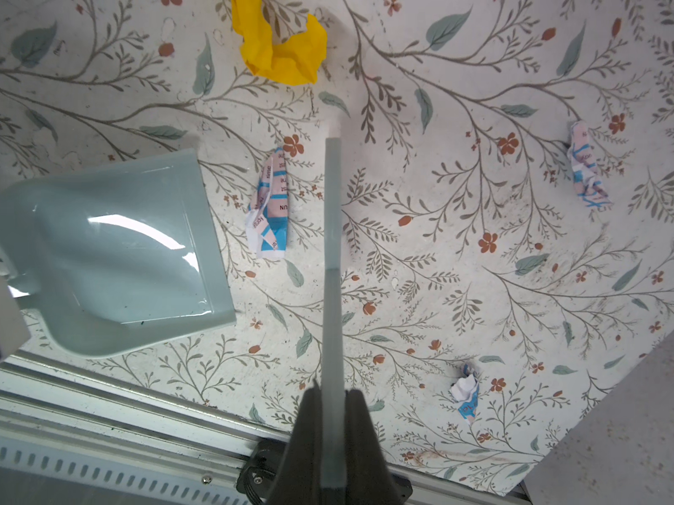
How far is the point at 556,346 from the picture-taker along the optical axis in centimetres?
30.0

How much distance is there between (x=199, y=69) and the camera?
0.174 m

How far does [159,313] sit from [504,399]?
0.359m

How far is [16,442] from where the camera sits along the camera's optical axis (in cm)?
25.8

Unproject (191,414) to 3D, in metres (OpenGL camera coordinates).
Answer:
(-0.140, -0.145, -0.273)

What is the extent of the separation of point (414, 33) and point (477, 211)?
131mm

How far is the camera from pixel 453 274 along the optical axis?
0.830ft

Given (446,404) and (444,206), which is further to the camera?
(446,404)

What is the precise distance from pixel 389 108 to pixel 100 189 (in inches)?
8.01

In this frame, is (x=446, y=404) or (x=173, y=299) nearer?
(x=173, y=299)

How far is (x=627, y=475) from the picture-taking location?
0.351 meters

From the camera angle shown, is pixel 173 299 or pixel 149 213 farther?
pixel 173 299

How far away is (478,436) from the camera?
339 millimetres

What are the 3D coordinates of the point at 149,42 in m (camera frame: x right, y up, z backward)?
(-0.113, 0.118, -0.166)

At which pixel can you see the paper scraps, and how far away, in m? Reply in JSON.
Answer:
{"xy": [269, 205], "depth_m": 0.208}

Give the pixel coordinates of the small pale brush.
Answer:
(334,210)

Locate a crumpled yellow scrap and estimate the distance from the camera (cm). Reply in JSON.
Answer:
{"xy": [283, 48], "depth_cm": 17.2}

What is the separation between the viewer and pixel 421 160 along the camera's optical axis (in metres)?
0.212

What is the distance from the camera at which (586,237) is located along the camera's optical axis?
0.256m

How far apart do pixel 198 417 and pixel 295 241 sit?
0.194 m
